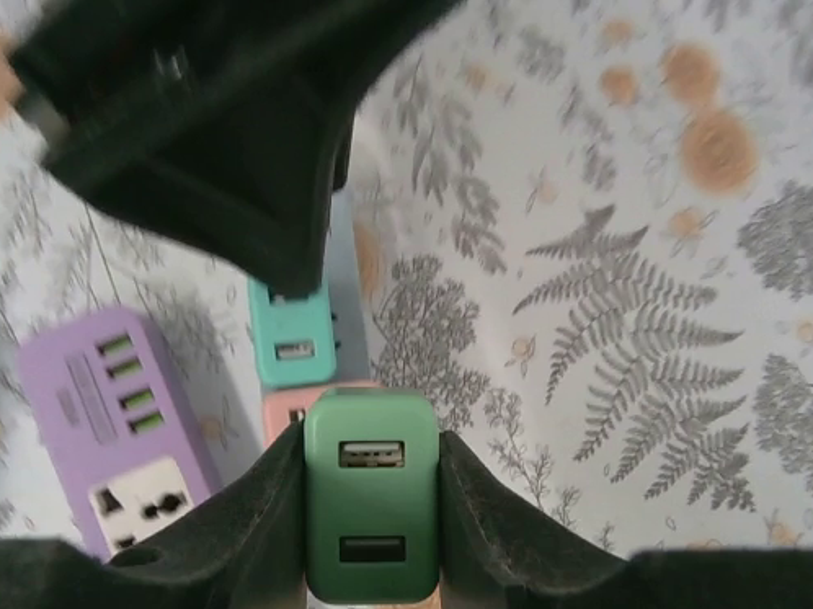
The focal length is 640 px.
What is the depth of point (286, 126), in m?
0.144
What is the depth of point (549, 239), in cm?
29.7
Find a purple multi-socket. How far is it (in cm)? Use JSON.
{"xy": [124, 443], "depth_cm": 23.8}
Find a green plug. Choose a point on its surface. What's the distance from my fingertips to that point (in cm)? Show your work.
Where the fingertips would meet: at (376, 442), depth ≈ 14.9 cm
Green plug: at (371, 440), depth ≈ 12.0 cm
Ahead = object depth - fingertip depth = 12.0 - 14.9 = -2.9 cm
Right of the fingertips ≈ -0.1 cm
Down from the fingertips ≈ -0.4 cm
Straight-line distance = √(ahead² + right² + down²) = √((-2.9)² + (-0.1)² + (-0.4)²) = 2.9 cm
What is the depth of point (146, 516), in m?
0.238
